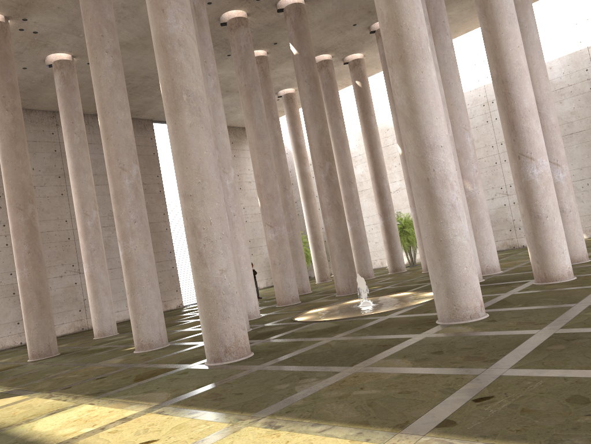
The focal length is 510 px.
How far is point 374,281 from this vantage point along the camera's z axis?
21.2 metres

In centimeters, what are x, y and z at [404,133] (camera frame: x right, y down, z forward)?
(191, -155, 899)

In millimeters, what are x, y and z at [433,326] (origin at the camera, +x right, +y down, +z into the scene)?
(2335, 1767, 8683)

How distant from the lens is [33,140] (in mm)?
23566

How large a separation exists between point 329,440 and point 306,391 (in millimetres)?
1702

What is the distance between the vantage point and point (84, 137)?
19.0 metres

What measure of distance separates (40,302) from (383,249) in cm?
1968

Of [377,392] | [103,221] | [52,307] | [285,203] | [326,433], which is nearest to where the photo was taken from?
[326,433]

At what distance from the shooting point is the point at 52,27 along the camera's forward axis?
1699cm

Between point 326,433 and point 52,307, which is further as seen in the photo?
point 52,307

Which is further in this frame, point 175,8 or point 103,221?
point 103,221

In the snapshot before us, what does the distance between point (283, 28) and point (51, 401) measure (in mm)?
16267

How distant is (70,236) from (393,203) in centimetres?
1715

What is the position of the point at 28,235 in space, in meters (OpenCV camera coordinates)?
(-7.91, 0.40, 15.17)

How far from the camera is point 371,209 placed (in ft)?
99.9

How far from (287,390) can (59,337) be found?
1946 cm

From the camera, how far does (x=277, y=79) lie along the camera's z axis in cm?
2579

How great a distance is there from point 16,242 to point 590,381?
15131 millimetres

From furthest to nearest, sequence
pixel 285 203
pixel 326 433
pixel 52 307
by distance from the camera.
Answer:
1. pixel 52 307
2. pixel 285 203
3. pixel 326 433

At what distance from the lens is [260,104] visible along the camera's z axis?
59.2ft

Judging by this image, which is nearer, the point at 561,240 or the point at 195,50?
the point at 195,50

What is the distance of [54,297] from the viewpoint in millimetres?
22981

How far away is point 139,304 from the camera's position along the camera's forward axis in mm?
12350
